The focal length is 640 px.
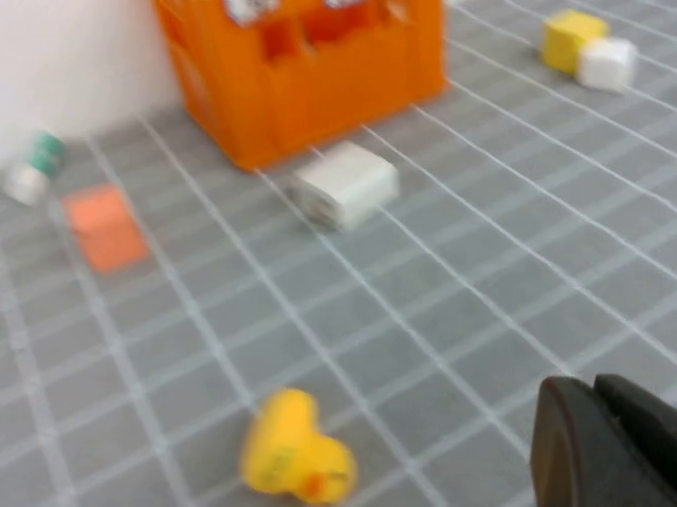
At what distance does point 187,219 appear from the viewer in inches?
18.23

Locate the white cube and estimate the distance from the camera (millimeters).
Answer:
[605,63], 510 millimeters

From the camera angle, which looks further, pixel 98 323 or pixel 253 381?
pixel 98 323

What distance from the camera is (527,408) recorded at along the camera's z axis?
0.315m

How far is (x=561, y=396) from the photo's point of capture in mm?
101

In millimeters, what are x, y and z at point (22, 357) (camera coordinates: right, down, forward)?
(-184, 57, 379)

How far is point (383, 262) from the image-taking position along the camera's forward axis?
40.4 centimetres

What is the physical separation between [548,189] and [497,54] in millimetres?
218

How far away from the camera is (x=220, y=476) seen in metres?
0.306

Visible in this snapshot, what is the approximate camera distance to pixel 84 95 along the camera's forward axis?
553mm

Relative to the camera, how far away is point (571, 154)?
46.9cm

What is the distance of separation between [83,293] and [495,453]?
27.4 cm

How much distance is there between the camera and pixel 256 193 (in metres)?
0.477

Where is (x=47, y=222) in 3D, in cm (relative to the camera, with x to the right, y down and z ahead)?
(-21.4, -2.9, 47.9)

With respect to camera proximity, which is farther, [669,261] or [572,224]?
[572,224]

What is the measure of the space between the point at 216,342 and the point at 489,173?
0.231 meters

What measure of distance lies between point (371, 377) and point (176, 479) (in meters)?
0.109
